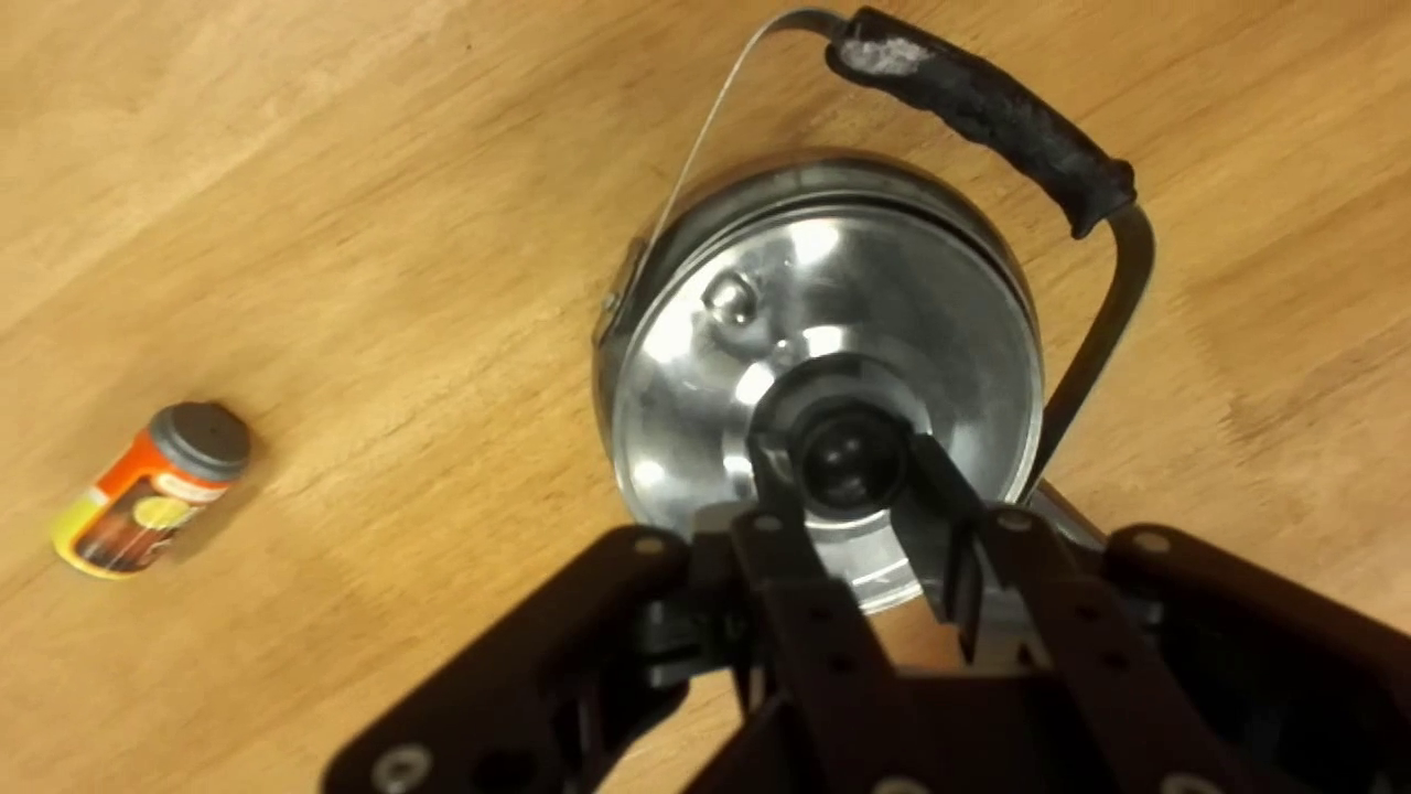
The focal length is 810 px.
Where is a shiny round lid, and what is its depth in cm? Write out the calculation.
Location: (840, 304)
Edge pixels: (619, 378), (1034, 336)
Size in pixels = sqrt((1034 - 619)^2 + (378 - 336)^2) = 417 px
True size ≈ 8.7 cm
Distance = focal length * true size / size in pixels = 810 * 8.7 / 417 = 16.9 cm
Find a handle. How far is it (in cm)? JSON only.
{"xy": [889, 56], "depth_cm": 16.2}
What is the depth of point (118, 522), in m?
0.23
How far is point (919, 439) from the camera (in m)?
0.16
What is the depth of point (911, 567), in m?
0.17
